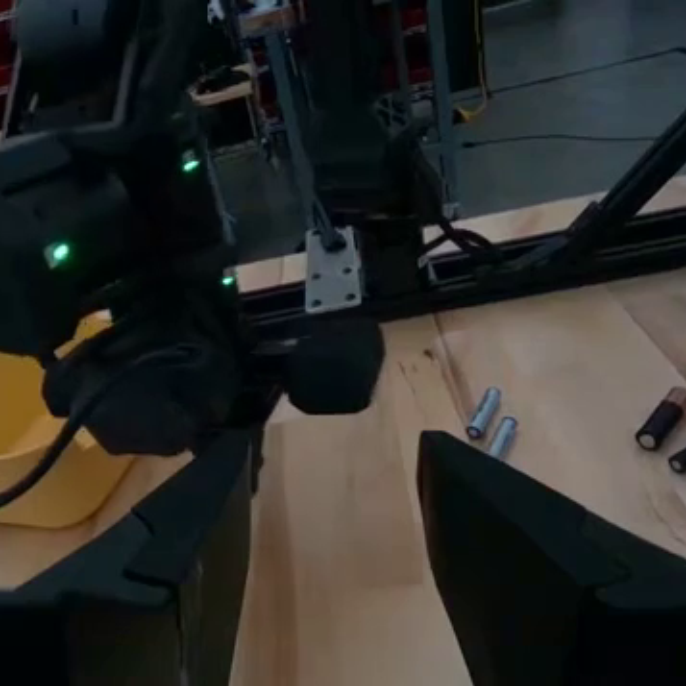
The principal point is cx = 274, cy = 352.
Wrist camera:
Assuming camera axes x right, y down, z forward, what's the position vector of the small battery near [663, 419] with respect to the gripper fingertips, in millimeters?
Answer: (215, 20, 247)
